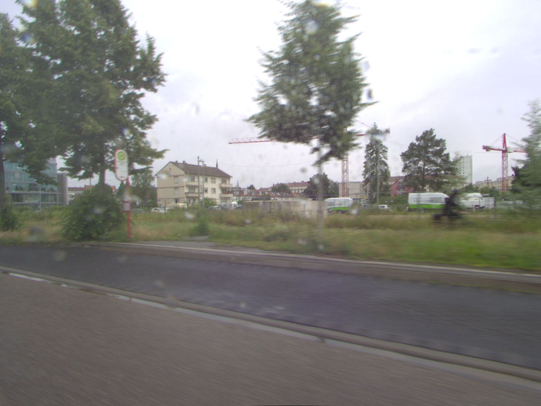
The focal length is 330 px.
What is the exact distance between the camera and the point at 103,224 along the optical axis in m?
13.8

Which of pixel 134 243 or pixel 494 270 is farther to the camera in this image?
pixel 134 243

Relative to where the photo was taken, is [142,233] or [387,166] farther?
[387,166]

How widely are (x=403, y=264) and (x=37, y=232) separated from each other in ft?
51.8

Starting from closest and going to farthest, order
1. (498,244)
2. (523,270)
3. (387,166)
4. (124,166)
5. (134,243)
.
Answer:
(523,270) < (498,244) < (134,243) < (124,166) < (387,166)

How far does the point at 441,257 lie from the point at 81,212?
41.7ft

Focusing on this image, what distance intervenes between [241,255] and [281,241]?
285 cm

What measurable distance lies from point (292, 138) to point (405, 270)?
4156 mm

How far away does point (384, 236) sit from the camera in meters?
11.2

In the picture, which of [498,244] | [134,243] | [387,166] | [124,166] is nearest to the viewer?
[498,244]

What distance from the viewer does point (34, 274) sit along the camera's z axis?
8189 mm

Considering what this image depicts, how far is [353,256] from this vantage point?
8.06 metres

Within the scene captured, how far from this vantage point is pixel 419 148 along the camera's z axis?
234ft

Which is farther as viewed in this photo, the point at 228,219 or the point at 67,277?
the point at 228,219

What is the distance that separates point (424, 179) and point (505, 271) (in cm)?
7020

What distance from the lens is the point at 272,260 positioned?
26.5ft

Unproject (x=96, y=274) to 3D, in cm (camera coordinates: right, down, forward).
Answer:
(-406, 161, 800)

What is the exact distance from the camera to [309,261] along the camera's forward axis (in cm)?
781

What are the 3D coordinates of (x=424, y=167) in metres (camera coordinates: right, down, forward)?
(34.50, -7.70, 72.52)

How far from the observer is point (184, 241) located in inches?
527

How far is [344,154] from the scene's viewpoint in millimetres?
8441

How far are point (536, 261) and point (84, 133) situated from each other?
14104 mm

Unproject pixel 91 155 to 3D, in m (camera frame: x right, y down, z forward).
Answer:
(-8.20, -2.09, 15.76)
